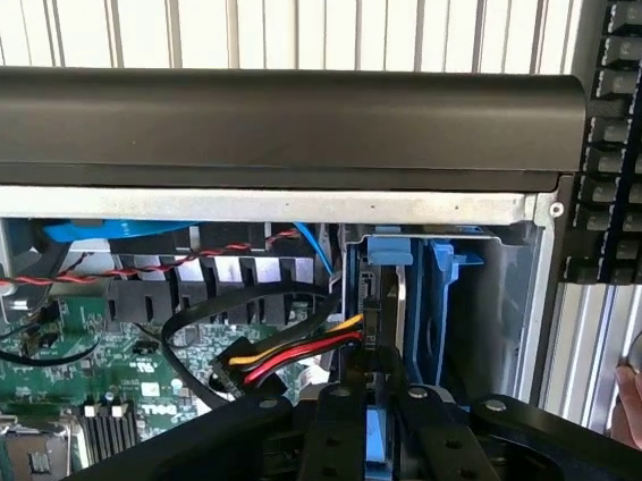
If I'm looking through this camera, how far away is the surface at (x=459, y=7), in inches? 11.2
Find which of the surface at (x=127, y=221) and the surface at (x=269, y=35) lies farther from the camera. surface at (x=269, y=35)
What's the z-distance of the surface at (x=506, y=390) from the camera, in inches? 7.4
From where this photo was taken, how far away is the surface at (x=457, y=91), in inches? 5.5
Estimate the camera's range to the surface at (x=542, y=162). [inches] 5.6
